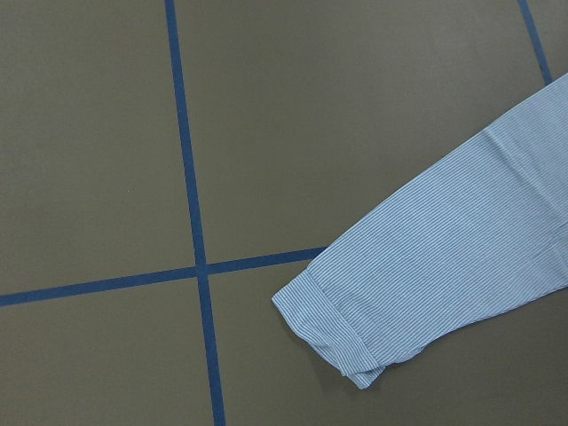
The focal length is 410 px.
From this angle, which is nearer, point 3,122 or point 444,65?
point 3,122

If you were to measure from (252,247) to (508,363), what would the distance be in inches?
10.36

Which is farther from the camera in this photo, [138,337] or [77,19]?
[77,19]

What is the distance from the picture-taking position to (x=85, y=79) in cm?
41.7

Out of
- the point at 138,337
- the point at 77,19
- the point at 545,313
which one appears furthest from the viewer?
the point at 77,19

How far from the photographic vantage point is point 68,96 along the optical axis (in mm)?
412

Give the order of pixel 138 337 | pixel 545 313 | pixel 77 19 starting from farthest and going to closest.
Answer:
pixel 77 19, pixel 545 313, pixel 138 337

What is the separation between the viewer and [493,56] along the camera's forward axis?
455mm

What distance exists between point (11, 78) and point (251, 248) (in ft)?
0.97

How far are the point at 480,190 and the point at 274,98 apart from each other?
0.752ft

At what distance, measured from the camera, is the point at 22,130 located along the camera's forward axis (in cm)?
40.2

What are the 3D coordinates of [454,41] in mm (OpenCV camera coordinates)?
(189, -193, 456)

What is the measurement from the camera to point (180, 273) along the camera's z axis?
382 mm

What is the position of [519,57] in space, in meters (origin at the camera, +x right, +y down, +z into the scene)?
(0.262, -0.176, 0.457)

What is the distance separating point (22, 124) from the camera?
403 mm

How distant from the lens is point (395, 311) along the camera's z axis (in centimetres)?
38.4

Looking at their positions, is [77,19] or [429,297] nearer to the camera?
[429,297]

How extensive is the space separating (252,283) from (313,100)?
7.76 inches

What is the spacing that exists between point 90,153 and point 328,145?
235mm

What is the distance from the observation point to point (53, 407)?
350 millimetres

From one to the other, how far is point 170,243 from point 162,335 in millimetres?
83

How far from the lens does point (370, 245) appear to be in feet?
1.30

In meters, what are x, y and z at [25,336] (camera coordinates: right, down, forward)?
(-0.228, 0.107, 0.362)
